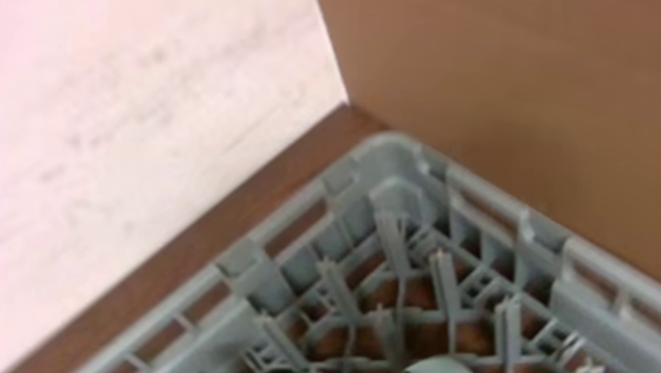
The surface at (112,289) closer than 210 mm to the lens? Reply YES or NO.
NO

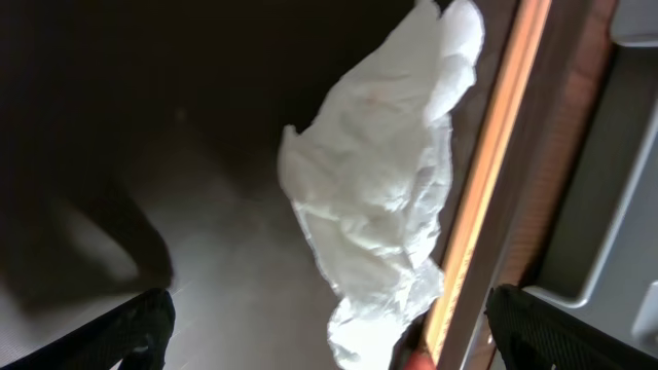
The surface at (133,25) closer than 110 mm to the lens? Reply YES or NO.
YES

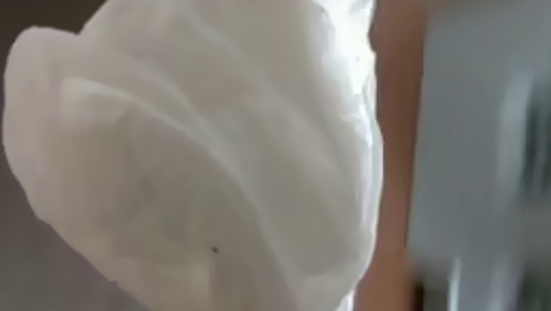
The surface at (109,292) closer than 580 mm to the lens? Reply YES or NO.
YES

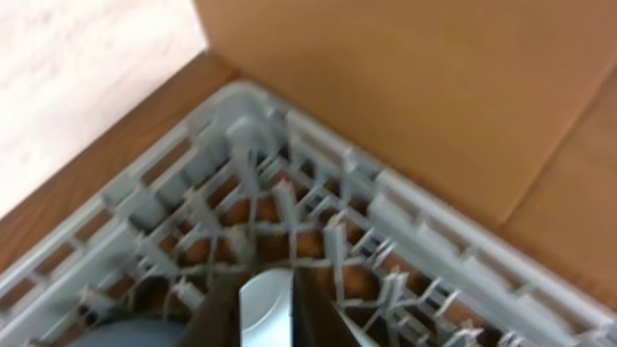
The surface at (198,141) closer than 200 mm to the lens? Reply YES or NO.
NO

